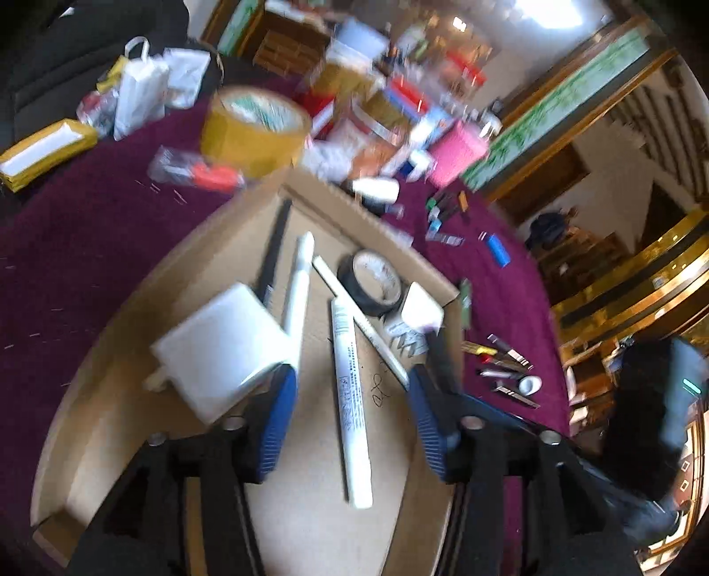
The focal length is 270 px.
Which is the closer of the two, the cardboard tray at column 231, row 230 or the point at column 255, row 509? The point at column 255, row 509, by the look of it.
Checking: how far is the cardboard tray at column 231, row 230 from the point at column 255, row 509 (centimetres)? approx 17.6 cm
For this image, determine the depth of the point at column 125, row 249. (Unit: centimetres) Somewhere near 13.3 cm.
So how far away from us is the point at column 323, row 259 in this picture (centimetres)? The depth is 21.8 cm.
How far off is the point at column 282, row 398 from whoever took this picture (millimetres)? I'd say 94 mm.
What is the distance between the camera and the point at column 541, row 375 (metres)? The camera is 0.418 m from the point at column 541, row 375.
